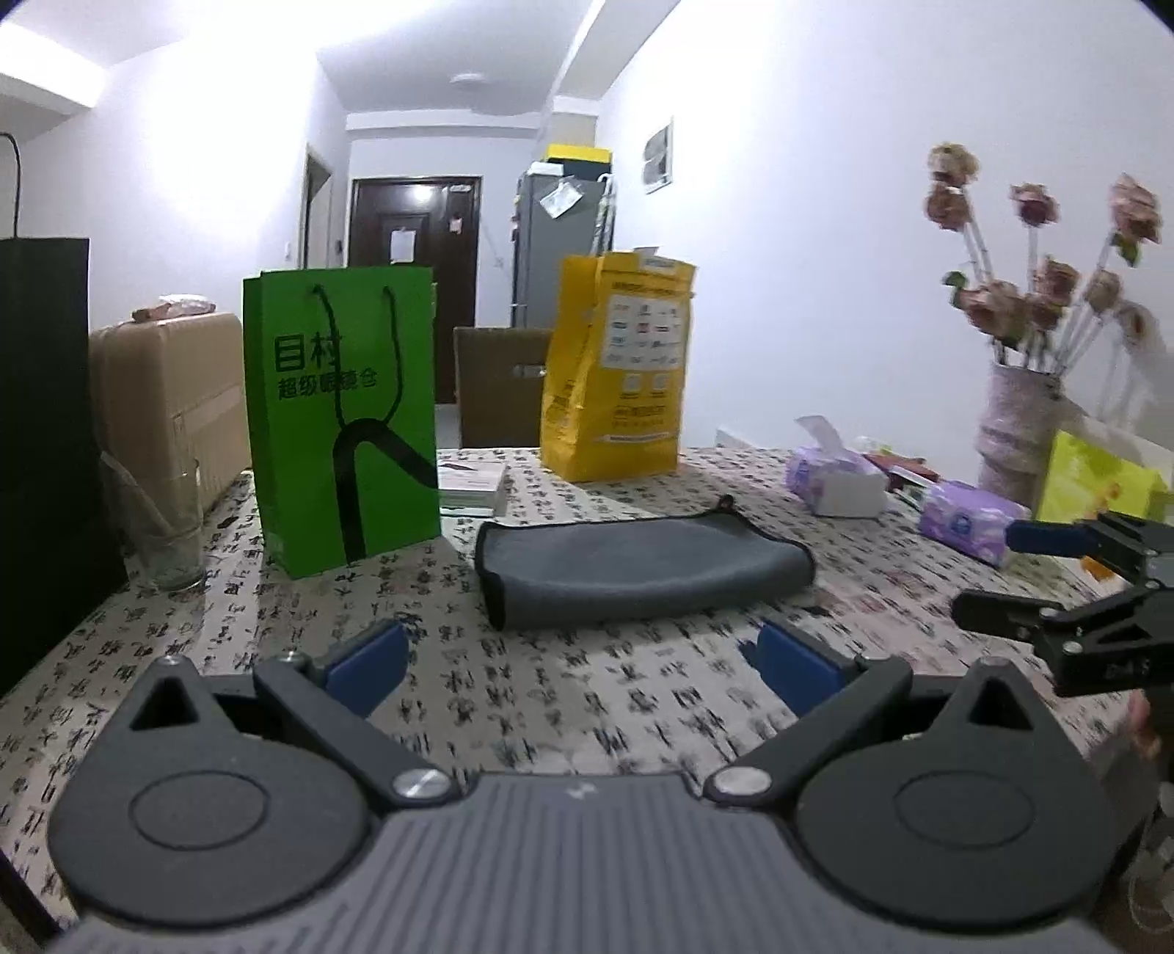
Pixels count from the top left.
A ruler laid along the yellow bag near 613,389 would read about 30.5cm.
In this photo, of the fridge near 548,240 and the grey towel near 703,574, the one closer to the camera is the grey towel.
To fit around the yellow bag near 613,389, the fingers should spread 19.2cm.
